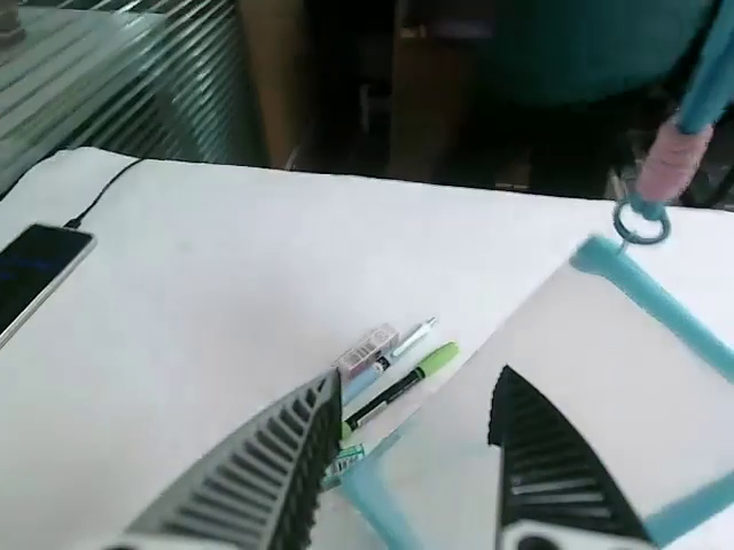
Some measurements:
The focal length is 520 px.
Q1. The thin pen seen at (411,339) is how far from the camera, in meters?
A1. 0.431

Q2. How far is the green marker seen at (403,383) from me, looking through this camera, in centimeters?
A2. 40.2

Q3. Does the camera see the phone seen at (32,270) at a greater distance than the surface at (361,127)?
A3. no

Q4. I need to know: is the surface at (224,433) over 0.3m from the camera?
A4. yes

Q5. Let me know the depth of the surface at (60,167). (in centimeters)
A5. 61.7

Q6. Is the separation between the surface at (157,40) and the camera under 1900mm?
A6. yes

